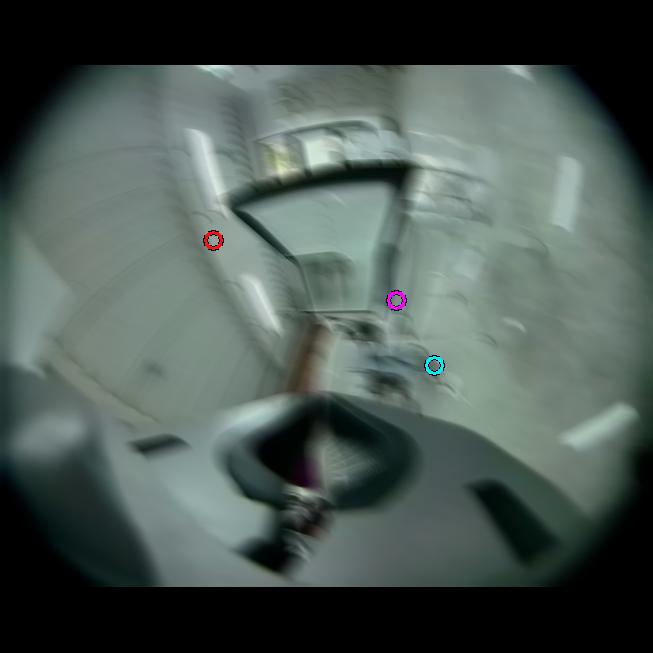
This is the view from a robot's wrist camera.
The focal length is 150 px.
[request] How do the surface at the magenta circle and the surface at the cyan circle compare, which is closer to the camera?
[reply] The surface at the magenta circle.
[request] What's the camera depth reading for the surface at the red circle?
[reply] Roughly 1.83 metres.
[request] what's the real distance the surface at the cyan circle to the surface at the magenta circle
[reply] Roughly 1.47 metres.
